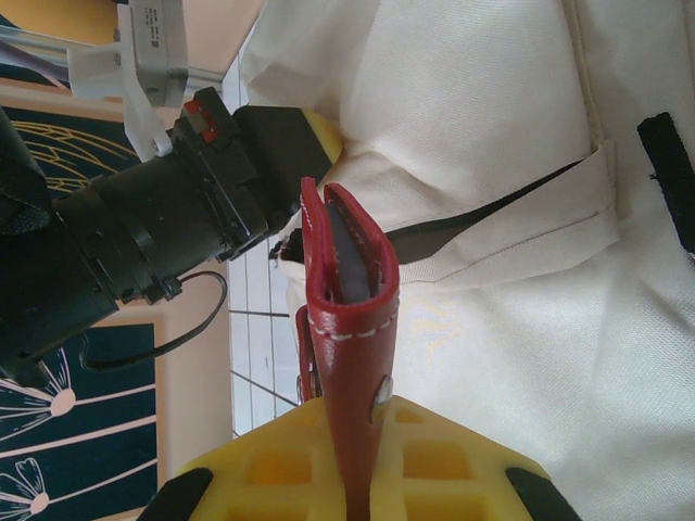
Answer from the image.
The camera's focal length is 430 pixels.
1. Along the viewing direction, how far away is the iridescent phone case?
There isn't an iridescent phone case in this view.
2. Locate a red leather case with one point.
<350, 293>
